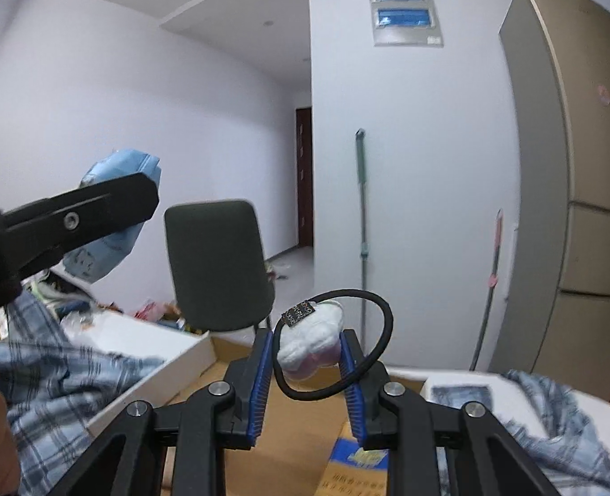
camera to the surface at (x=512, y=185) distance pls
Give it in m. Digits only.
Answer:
0.92
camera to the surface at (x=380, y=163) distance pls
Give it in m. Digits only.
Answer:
1.14
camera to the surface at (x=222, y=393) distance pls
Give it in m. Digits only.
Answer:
0.07
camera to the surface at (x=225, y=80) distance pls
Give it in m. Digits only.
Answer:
2.36
